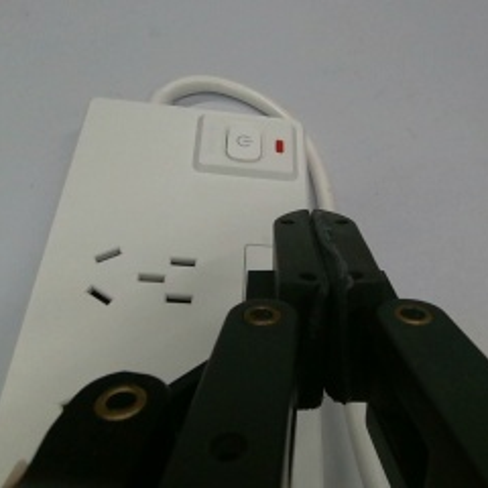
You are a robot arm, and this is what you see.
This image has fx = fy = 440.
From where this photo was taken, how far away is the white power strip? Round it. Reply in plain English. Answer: Measured from the camera, the white power strip is 6 inches away.
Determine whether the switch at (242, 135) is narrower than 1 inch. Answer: Yes.
